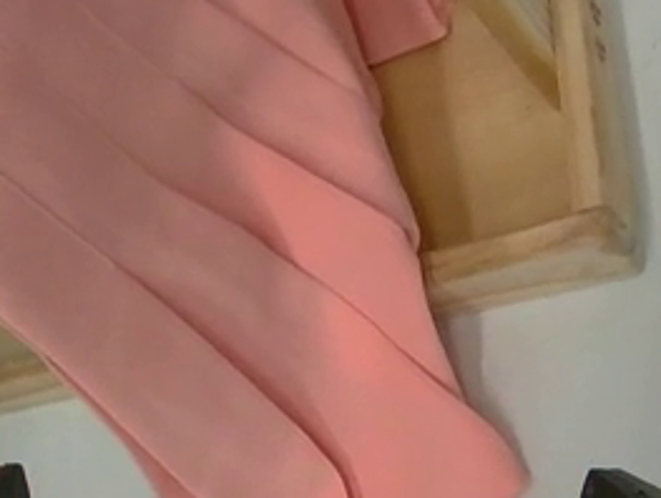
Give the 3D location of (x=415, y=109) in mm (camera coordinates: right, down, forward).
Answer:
(48, -78, 570)

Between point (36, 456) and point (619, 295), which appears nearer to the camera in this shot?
point (619, 295)

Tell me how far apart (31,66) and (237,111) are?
113mm

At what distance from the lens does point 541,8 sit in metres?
0.49

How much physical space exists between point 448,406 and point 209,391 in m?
0.12

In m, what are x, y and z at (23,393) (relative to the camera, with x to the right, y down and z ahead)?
(-0.207, 0.098, 0.652)

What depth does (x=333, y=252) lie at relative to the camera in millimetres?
464

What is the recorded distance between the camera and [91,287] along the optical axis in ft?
1.23

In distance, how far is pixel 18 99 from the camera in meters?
0.36

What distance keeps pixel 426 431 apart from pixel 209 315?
128 mm

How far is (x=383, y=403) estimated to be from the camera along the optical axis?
47.6 cm

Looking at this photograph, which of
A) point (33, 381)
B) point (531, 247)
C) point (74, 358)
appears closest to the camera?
point (74, 358)

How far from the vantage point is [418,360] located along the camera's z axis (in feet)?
1.56

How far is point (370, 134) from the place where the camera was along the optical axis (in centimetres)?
48.6

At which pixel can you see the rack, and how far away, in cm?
[586, 71], 46.8 cm

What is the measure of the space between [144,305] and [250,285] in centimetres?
5.8

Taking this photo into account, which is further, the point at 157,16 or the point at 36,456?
the point at 36,456

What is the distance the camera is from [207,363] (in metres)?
0.42
